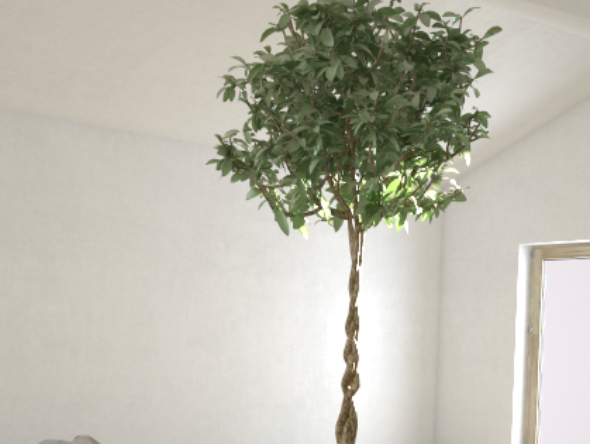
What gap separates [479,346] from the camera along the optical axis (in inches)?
478

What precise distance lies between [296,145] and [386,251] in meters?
8.93

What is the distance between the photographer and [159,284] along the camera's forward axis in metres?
10.4

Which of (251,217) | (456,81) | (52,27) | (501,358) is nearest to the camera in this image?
(456,81)

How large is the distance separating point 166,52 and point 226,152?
592 cm

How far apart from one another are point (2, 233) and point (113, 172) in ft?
3.66

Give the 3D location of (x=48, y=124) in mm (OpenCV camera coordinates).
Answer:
(-1895, -733, 9791)

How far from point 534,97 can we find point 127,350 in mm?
4244

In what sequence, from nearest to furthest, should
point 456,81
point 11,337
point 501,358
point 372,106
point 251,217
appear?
point 372,106 → point 456,81 → point 11,337 → point 251,217 → point 501,358

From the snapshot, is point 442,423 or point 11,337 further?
point 442,423

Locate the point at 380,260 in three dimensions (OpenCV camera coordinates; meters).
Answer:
(0.83, 0.37, 12.07)

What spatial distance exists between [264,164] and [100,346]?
6.50m

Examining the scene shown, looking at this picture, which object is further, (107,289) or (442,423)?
(442,423)

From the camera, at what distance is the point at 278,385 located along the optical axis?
11130mm

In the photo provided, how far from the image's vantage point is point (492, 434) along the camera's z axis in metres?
11.9

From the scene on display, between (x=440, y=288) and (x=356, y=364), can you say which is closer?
(x=356, y=364)

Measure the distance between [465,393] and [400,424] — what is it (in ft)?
2.33

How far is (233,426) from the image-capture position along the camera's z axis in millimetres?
10771

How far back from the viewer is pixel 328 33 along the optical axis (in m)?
3.16

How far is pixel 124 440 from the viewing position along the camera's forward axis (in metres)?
10.0

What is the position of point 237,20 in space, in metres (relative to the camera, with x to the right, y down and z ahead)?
(-0.41, -1.41, 9.12)

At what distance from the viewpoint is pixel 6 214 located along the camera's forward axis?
31.2 ft

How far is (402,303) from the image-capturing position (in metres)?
12.2
